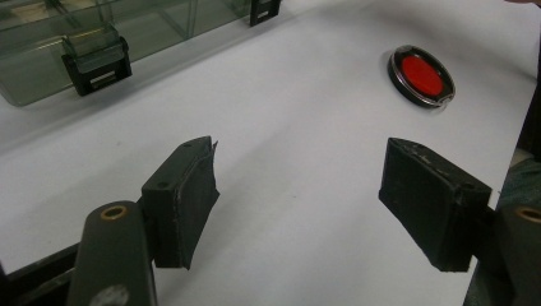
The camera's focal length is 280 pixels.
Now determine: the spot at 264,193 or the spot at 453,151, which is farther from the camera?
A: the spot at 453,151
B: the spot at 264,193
A
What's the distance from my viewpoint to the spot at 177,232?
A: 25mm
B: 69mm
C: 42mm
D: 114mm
B
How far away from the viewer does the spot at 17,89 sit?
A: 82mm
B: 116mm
B
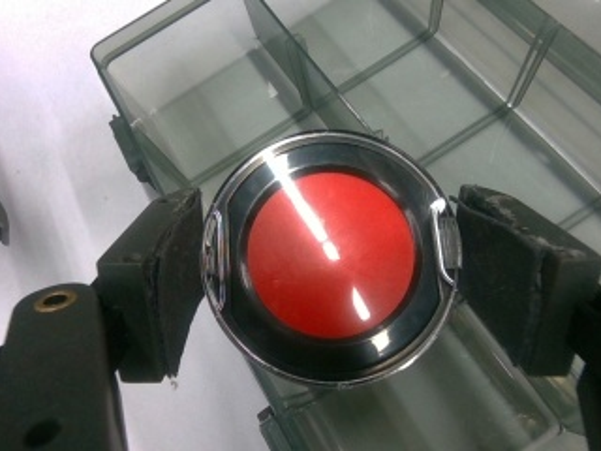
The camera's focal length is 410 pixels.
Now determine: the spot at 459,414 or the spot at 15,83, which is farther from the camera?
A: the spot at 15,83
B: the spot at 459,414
A
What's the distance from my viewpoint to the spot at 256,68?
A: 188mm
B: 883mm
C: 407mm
A
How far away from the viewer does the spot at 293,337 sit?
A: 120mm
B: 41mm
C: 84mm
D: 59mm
C
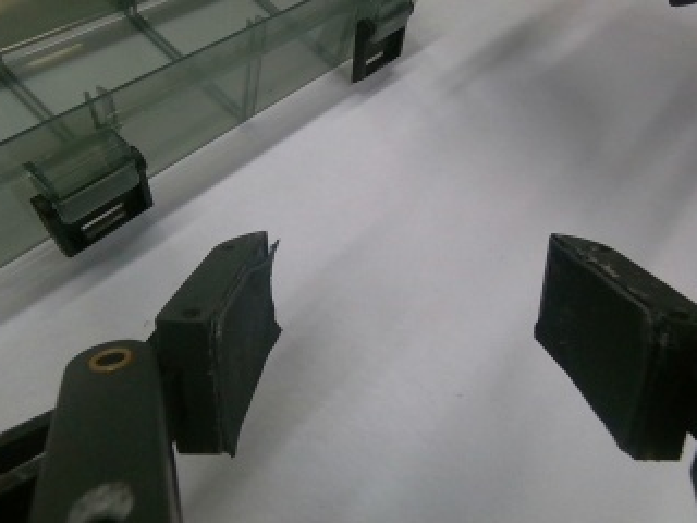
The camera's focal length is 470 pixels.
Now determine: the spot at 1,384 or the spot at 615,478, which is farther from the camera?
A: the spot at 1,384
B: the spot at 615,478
B
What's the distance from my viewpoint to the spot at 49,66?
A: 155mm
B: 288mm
A
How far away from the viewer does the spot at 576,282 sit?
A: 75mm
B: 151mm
A
